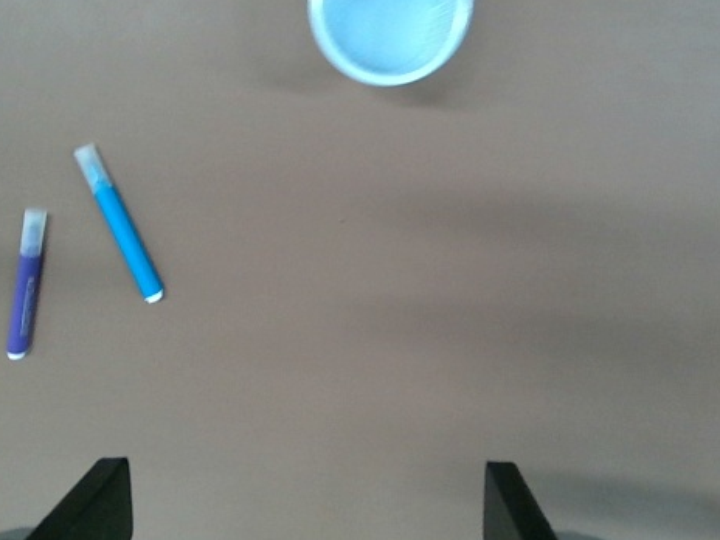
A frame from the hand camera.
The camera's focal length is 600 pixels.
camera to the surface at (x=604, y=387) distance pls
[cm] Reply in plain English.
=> Maybe 53.1 cm.
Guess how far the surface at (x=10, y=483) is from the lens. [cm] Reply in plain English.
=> Roughly 55.4 cm from the viewpoint.
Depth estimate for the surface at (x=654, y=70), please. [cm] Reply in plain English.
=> That's 44.4 cm.
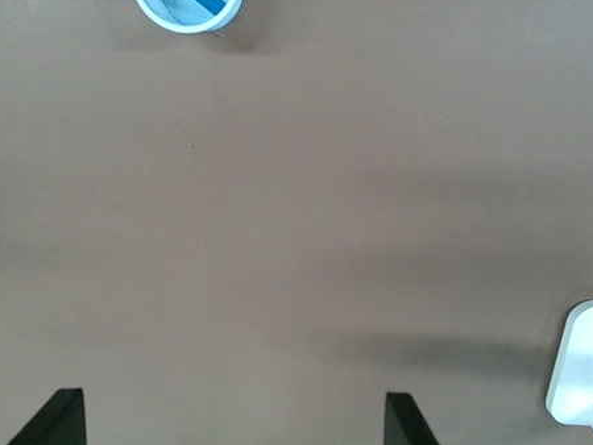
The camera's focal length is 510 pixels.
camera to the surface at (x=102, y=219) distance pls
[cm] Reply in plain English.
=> Maybe 55.4 cm.
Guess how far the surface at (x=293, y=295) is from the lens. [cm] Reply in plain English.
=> Roughly 59.2 cm from the viewpoint.
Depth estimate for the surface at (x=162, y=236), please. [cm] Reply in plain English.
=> That's 56.4 cm.
